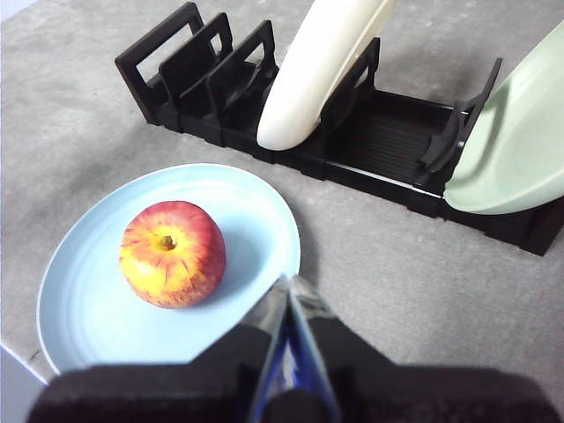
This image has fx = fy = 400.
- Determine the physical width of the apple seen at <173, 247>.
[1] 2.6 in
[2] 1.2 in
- 1
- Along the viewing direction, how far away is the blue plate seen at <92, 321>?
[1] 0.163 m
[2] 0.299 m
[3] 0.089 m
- 2
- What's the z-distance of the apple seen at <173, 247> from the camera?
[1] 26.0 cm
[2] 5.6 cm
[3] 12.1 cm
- 1
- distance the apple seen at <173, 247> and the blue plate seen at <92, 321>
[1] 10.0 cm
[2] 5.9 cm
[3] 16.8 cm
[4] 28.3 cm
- 1
